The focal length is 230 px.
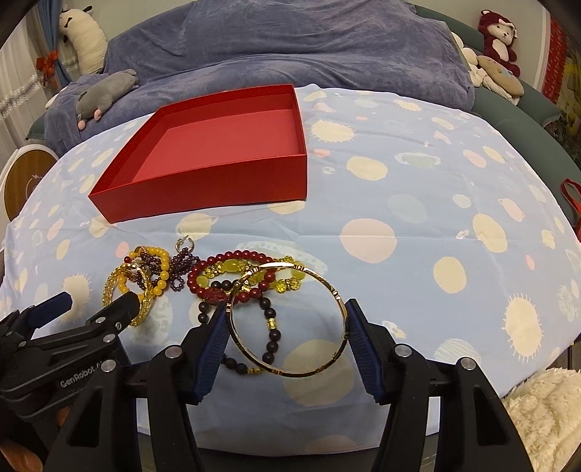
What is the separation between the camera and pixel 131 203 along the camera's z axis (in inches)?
8.01

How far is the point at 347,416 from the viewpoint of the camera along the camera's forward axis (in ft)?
0.358

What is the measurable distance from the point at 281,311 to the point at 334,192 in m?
0.127

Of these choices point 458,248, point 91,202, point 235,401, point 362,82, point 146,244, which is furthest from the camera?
point 362,82

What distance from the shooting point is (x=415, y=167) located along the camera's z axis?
0.253m

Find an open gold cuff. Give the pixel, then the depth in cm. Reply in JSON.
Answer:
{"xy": [145, 303], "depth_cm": 15.3}

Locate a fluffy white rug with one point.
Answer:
[545,410]

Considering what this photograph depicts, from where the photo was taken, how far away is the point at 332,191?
228 mm

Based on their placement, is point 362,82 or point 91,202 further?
point 362,82

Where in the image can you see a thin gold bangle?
(326,287)

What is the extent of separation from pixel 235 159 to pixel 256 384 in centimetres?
24.4

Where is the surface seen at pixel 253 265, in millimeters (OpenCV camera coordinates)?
(-29, 22, 179)

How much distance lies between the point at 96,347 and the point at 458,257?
0.868ft

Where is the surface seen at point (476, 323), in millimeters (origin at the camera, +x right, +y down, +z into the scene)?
(149, 67, 134)

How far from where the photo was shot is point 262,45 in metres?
0.924

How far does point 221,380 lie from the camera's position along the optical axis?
128mm

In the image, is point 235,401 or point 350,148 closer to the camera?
point 235,401

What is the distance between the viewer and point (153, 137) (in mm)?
319

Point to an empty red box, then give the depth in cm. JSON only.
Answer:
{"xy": [211, 194], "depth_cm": 20.7}

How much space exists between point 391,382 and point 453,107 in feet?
4.010

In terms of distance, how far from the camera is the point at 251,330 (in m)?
0.150
